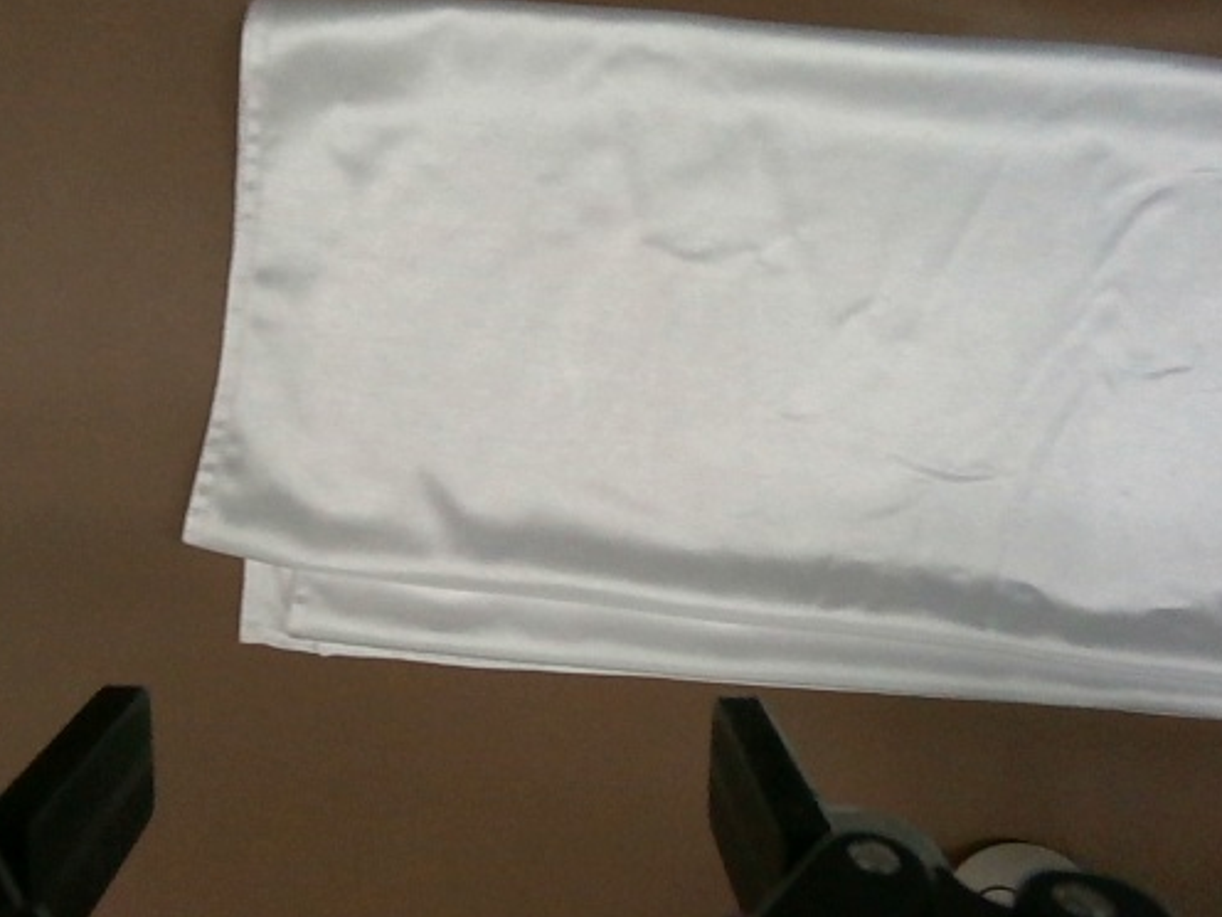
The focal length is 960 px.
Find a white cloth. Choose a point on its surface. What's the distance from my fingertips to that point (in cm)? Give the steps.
Where the fingertips would meet: at (433, 738), depth ≈ 16.4 cm
White cloth: at (708, 348), depth ≈ 51.9 cm
Forward = object depth - fingertip depth = 51.9 - 16.4 = 35.5 cm
Right of the fingertips ≈ 12.7 cm
Down from the fingertips ≈ -7.8 cm
Distance = √(forward² + right² + down²) = √(35.5² + 12.7² + (-7.8)²) = 38.5 cm
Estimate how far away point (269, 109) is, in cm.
51.7
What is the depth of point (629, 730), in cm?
51.7
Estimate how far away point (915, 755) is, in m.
0.513
